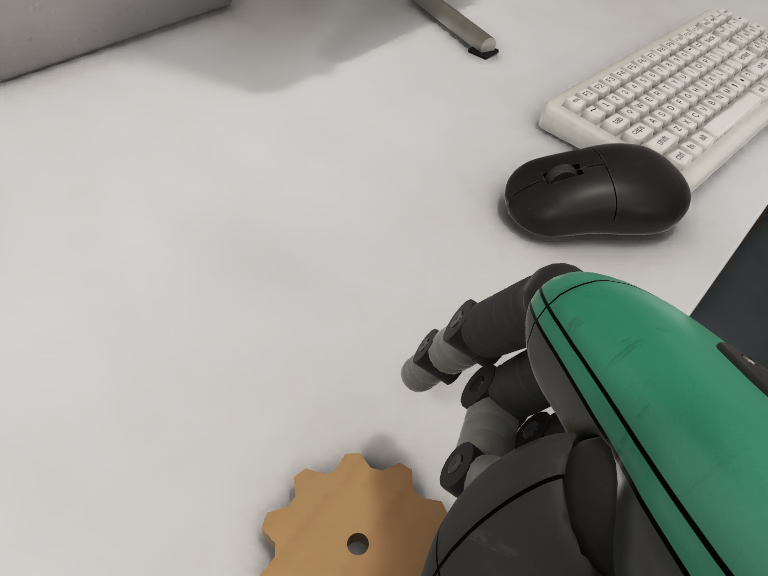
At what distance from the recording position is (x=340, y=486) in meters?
0.23

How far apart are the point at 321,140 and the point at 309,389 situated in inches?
7.85

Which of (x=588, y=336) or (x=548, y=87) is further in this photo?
(x=548, y=87)

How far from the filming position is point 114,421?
255 mm

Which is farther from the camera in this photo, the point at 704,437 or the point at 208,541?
the point at 208,541

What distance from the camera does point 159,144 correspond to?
0.39 m

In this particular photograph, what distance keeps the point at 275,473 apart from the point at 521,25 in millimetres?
477

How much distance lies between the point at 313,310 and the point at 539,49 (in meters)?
0.35

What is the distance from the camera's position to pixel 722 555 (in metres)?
0.07

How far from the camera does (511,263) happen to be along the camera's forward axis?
0.34 meters

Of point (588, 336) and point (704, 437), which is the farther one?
point (588, 336)

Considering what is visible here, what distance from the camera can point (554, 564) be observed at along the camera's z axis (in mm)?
89

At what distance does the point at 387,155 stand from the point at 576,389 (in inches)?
12.43

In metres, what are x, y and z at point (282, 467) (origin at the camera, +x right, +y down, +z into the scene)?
(-0.042, 0.074, 0.246)

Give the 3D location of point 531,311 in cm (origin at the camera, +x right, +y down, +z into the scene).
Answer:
(3.2, 0.5, 13.1)

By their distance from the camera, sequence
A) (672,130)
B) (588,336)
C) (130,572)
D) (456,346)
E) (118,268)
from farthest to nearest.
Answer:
(672,130)
(118,268)
(130,572)
(456,346)
(588,336)

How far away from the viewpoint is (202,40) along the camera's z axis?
49.4 cm

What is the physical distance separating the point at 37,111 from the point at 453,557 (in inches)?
16.89

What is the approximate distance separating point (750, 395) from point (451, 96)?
40.4cm

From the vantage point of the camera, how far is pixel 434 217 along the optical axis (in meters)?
0.36

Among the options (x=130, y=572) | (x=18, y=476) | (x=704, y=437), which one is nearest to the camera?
(x=704, y=437)

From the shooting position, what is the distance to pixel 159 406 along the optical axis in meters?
0.26

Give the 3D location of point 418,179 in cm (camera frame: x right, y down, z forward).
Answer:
(2.2, -7.0, 38.4)
